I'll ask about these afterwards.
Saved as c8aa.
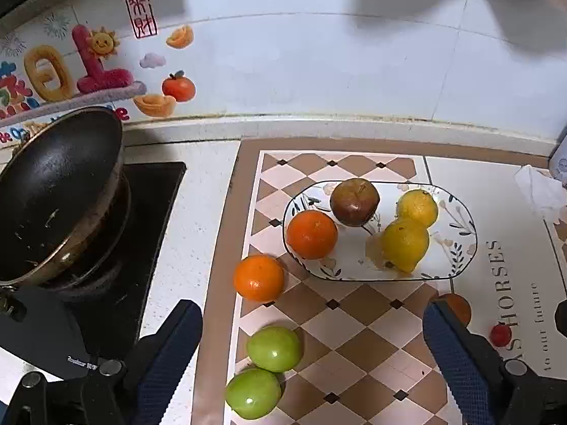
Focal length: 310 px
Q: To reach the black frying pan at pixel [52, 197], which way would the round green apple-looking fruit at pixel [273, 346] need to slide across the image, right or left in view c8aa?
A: Left.
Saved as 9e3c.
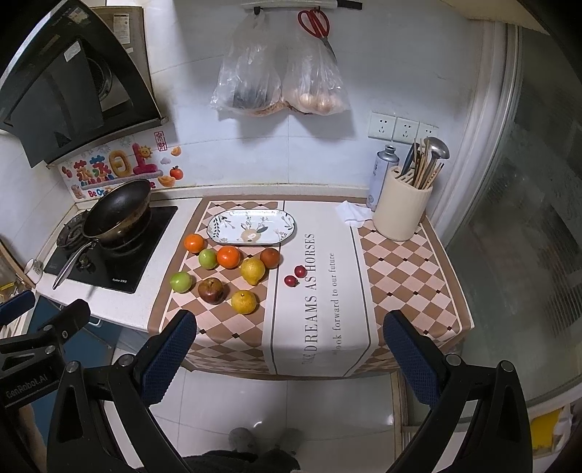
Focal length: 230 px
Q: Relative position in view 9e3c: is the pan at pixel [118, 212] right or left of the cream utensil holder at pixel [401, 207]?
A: Left.
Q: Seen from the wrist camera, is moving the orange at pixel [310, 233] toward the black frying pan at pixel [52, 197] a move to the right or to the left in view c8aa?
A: Left.
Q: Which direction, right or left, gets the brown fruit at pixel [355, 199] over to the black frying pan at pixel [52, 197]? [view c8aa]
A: Left.
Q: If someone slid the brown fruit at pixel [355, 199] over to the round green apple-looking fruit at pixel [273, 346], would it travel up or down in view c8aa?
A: Down.
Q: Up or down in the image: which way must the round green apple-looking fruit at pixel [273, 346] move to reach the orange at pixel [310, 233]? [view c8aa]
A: Up.
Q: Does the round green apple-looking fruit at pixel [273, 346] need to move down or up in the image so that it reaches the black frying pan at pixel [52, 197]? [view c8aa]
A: Up.
